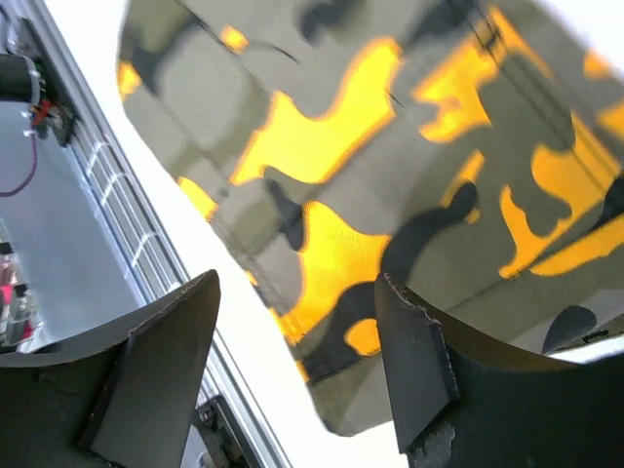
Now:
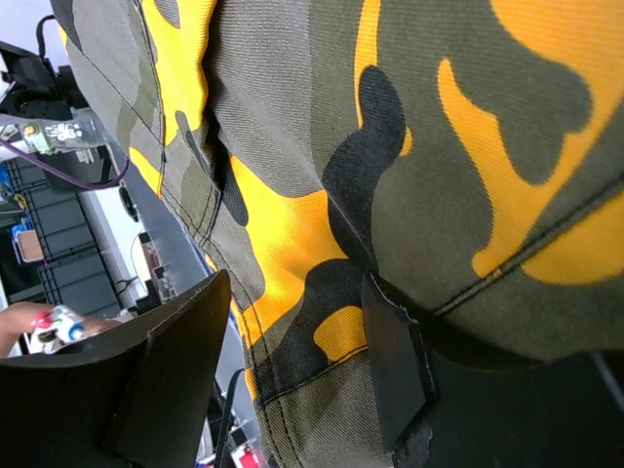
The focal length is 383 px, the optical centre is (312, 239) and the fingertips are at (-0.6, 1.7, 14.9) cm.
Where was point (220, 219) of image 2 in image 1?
[275, 246]
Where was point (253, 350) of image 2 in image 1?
[299, 346]
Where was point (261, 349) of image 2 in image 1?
[305, 346]
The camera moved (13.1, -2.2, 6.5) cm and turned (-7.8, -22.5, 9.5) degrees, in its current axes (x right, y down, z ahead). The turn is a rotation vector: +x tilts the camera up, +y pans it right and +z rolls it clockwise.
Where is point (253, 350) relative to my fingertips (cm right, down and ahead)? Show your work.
Same point in image 1: (299, 346)
Lens distortion: small
With the camera's turn undone = (299, 346) rotated by (7.8, 22.5, -9.5) degrees = (468, 285)
Shift in x = 468 - 253 = 215 px
Pixels from centre = 468 - 312 = 156 px
Depth = (focal length * move right - pixels from centre * move ahead) / shift = (383 * 13.1 - 156 * 6.5) / 215 = (5017.3 - 1014) / 215 = 4003.3 / 215 = 18.6 cm
Right of the camera = (x - centre x) * depth / focal length = (253 - 312) * 18.6 / 383 = -2.9 cm
Down from the camera = (y - centre y) * depth / focal length = (350 - 239) * 18.6 / 383 = 5.4 cm
Offset = (right, down, depth) - fingertips = (-2.9, 5.4, 18.6) - (-0.6, 1.7, 14.9) = (-2.3, 3.7, 3.7) cm
If I closed now, would that point be between the fingertips? no
